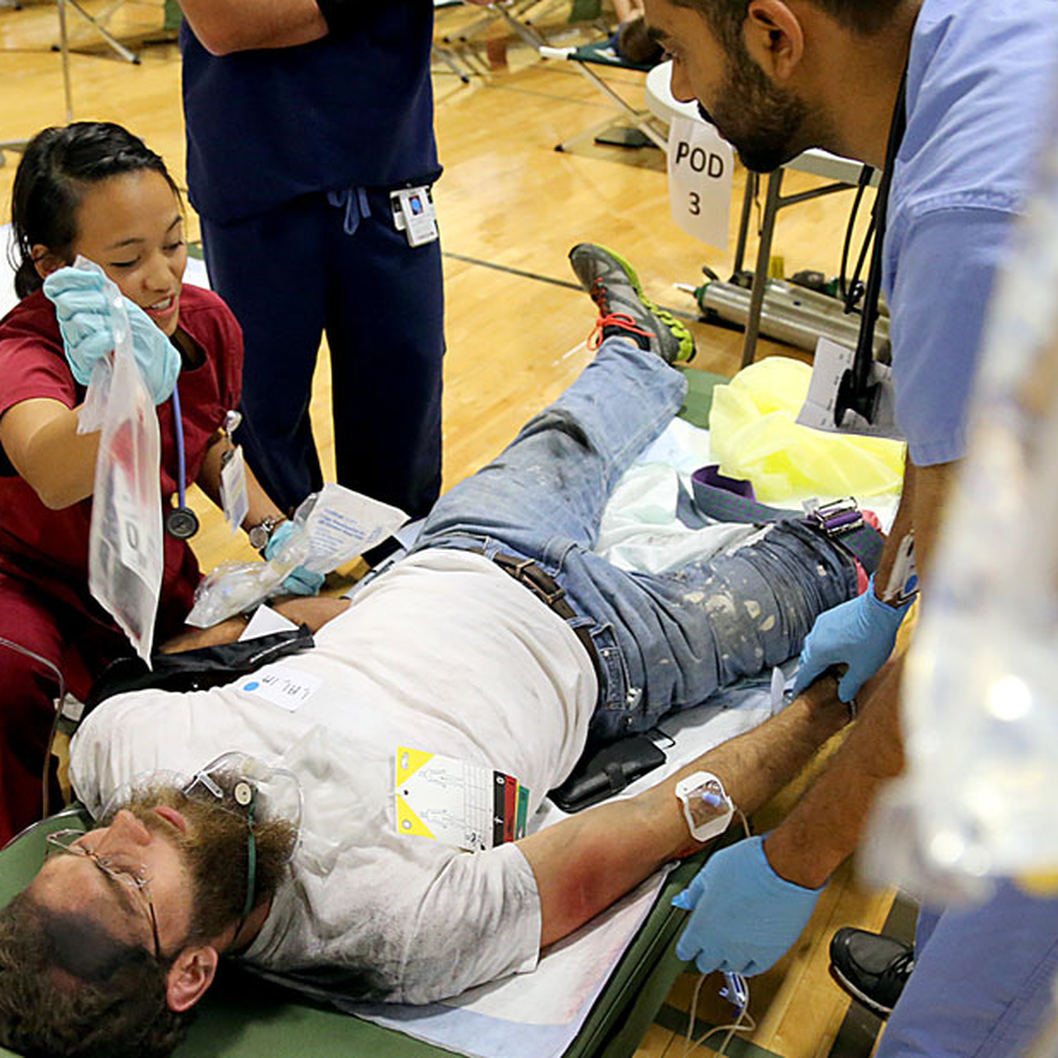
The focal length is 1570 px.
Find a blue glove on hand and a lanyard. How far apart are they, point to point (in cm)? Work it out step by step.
Blue glove on hand: pixel (741, 912), depth: about 147.3 cm
Lanyard: pixel (866, 359), depth: about 154.5 cm
Offset in the image plane: about 54.3 cm
Depth offset = 154.5 - 147.3 = 7.2 cm
Total distance = sqrt(offset in the image plane^2 + depth offset^2) = sqrt(54.3^2 + 7.2^2) = 54.8 cm
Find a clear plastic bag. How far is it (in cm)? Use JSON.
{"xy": [127, 495], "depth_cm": 135.7}
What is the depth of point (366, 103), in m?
2.105
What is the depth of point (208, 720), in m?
1.549
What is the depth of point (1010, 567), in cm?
47.6
